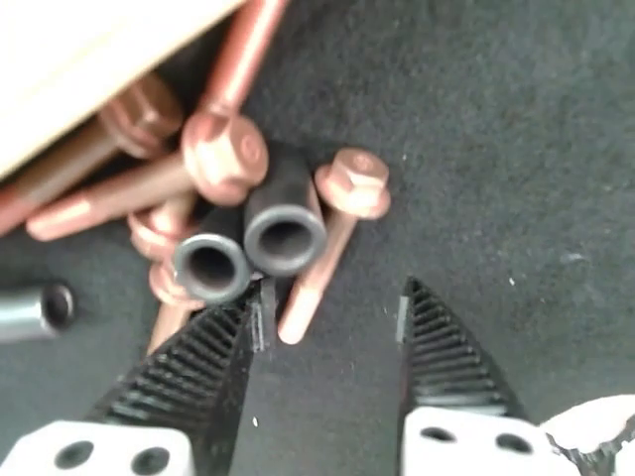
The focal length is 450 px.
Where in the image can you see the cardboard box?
[70, 59]

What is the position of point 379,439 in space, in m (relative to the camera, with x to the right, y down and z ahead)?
(0.031, 0.089, 0.195)

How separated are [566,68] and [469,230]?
0.049m

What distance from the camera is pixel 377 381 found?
174mm

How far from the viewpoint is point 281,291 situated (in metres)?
0.149

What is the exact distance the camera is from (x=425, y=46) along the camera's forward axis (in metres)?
0.106

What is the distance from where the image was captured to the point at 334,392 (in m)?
0.178

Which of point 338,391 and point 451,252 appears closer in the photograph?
point 451,252

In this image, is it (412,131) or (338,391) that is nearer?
(412,131)

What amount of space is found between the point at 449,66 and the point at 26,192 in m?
0.113

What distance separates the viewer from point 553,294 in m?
0.147

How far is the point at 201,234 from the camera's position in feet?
0.355

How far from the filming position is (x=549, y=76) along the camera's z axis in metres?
0.108

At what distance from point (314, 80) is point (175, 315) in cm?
8.5

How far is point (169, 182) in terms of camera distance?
114mm

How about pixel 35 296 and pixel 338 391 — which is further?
pixel 338 391

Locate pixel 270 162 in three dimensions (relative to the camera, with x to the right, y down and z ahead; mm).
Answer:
(-10, -18, 119)
